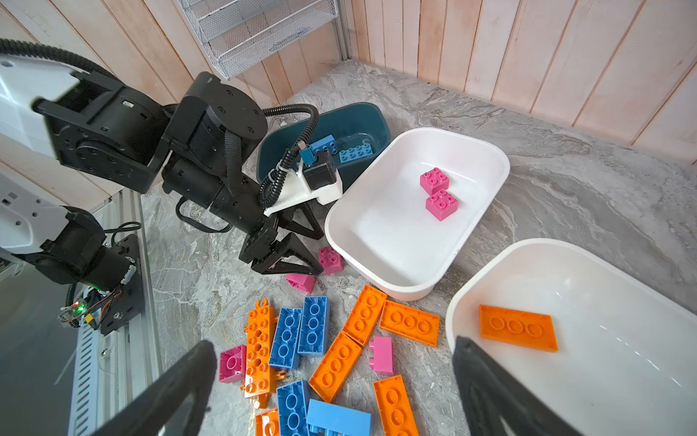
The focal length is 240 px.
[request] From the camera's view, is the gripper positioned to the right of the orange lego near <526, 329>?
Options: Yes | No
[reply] No
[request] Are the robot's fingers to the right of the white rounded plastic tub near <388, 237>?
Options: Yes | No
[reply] No
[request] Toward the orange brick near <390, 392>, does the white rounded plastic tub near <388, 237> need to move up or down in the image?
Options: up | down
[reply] down
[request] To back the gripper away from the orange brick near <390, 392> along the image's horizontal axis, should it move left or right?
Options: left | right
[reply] left
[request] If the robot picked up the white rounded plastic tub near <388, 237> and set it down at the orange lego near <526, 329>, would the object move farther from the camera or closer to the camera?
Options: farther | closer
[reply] closer
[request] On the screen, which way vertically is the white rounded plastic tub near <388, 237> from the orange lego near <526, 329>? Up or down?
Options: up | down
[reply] up
